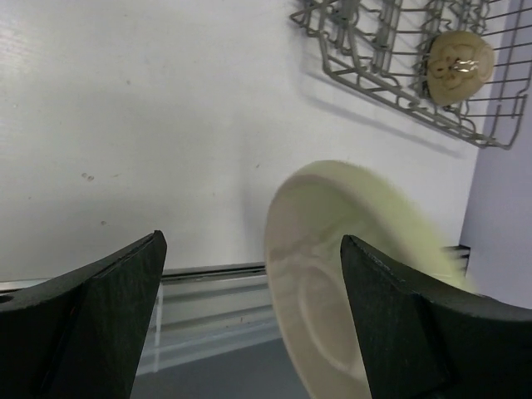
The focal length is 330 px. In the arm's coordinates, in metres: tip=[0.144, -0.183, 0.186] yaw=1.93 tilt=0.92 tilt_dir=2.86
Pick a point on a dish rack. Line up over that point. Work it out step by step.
Dish rack: at (376, 41)
Spot straight below the gripper: (136, 190)
Error right in the image ≈ 0.308 m
Error up in the image ≈ 0.171 m
Image right, in the arm's axes = (cos(yaw), sin(yaw)) = (cos(1.93), sin(1.93)) = (-0.352, 0.936)
Image up, in the arm's axes = (-sin(yaw), cos(yaw)) = (-0.936, -0.352)
Move = error right × image right + error up × image up = 0.308 × (-0.352, 0.936) + 0.171 × (-0.936, -0.352) = (-0.268, 0.228) m
Target = tip + move = (0.144, -0.183) + (-0.268, 0.228) = (-0.124, 0.045) m
Distance to move = √((-0.268)² + 0.228²) = 0.352 m
Lined up already (within 0.02 m)? 0.352 ≥ 0.02, so no
